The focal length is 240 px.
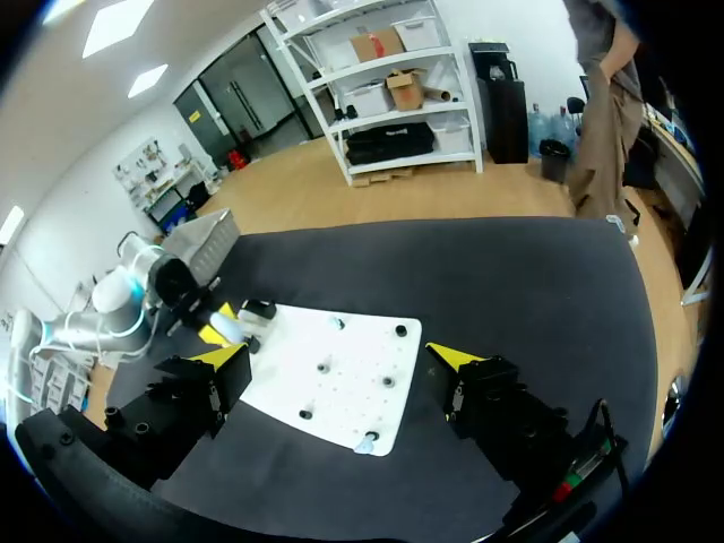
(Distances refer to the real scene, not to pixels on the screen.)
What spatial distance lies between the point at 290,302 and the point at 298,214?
177.0 centimetres

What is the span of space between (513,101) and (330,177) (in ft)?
6.013

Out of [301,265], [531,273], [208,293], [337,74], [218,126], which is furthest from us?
[218,126]

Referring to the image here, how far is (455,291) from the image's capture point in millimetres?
278

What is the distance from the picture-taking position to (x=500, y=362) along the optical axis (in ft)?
0.237

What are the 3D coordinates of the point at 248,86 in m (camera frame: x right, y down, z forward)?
(-1.538, -2.787, 2.748)

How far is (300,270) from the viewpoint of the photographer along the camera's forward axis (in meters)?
0.412

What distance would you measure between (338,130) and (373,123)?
0.387 m

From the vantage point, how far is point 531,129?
1.289 meters

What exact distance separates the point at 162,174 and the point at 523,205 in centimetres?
481.5

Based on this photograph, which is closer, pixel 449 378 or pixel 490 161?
pixel 449 378

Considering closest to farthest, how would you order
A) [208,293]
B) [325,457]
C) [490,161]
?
[325,457] < [208,293] < [490,161]

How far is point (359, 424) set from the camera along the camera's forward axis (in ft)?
0.693

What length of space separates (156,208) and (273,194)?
7.558 feet

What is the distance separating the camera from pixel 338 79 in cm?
158.0

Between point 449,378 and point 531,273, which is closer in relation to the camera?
point 449,378

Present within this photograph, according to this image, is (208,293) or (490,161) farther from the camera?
(490,161)

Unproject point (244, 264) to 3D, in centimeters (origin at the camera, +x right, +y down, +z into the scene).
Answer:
(-22.5, -0.1, 49.7)

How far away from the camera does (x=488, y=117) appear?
1372 mm

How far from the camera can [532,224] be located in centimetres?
28.7

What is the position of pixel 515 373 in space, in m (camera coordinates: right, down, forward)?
(0.060, 0.039, 0.063)

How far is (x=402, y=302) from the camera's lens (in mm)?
298

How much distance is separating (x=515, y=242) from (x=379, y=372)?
25.9 centimetres
